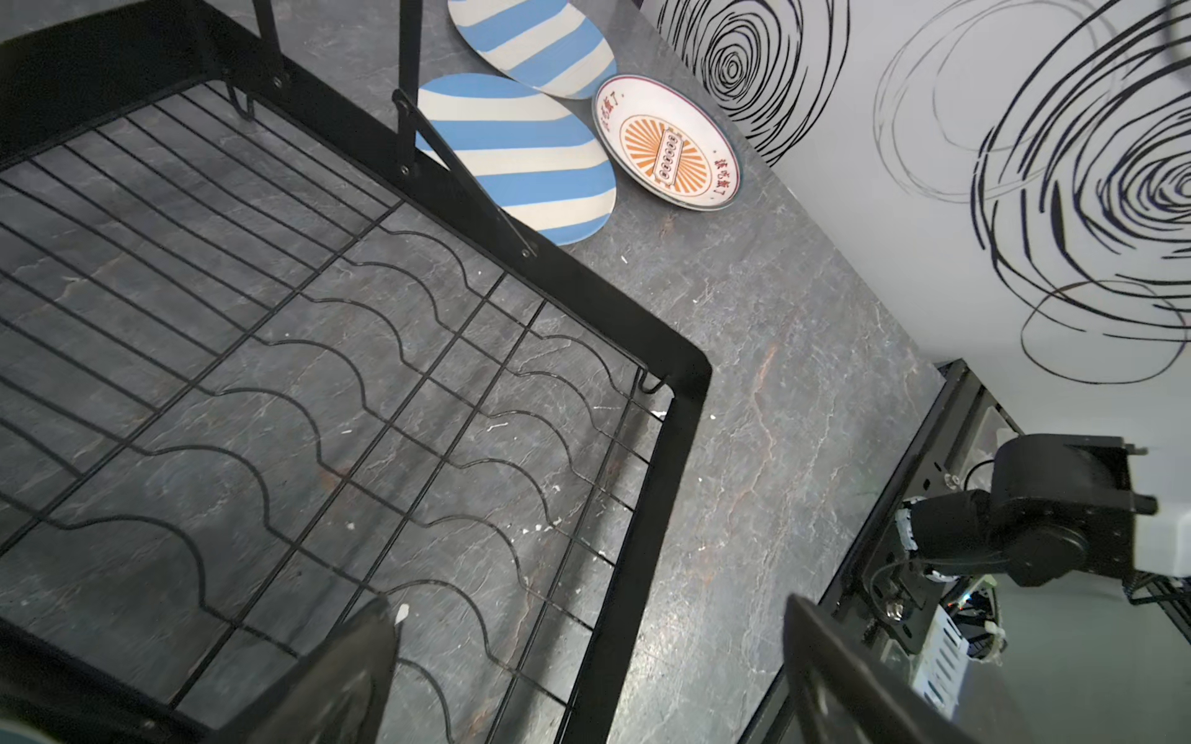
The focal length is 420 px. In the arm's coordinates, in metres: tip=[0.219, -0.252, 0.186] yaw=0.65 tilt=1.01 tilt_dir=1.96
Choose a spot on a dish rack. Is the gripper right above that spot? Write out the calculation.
Dish rack: pixel (332, 398)
Going straight down, the gripper lands at: (478, 611)
Offset right in the image: about -0.100 m
Offset up in the image: about 0.106 m
Image right, in the arm's axes = (cos(yaw), sin(yaw)) = (cos(0.65), sin(0.65)) = (0.796, 0.605)
Image up, in the arm's axes = (-sin(yaw), cos(yaw)) = (-0.605, 0.796)
Move = offset right * image right + offset up * image up = -0.100 * (0.796, 0.605) + 0.106 * (-0.605, 0.796) = (-0.144, 0.024) m
Target = tip + move = (0.219, -0.252) + (-0.144, 0.024) = (0.075, -0.228) m
Length of the move = sqrt((-0.144)^2 + 0.024^2) = 0.146 m
Lined up (within 0.02 m)? 0.146 >= 0.02, so no
